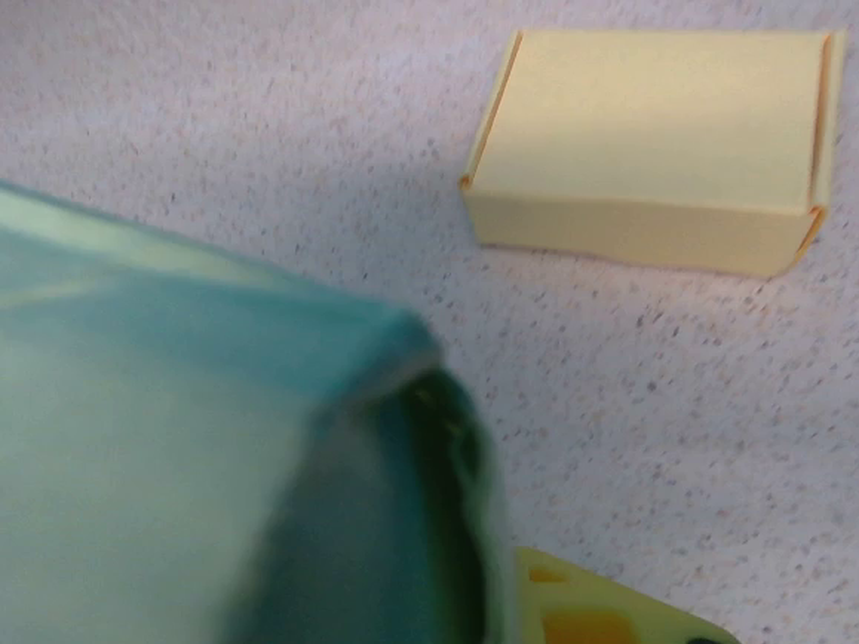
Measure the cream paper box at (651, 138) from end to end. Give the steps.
Actual span ≈ 15.0 cm
Edge pixels: (483, 121), (831, 158)
Span in pixels = √((831 − 483)² + (158 − 121)²) = 350 px
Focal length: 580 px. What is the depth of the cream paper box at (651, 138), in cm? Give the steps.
Depth = focal length × actual span ÷ span in pixels = 580 × 15.0 ÷ 350 = 24.9 cm
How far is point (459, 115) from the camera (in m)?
0.341
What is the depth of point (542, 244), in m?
0.282
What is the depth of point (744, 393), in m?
0.241
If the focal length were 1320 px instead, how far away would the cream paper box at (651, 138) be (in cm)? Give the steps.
Depth = focal length × actual span ÷ span in pixels = 1320 × 15.0 ÷ 350 = 56.6 cm
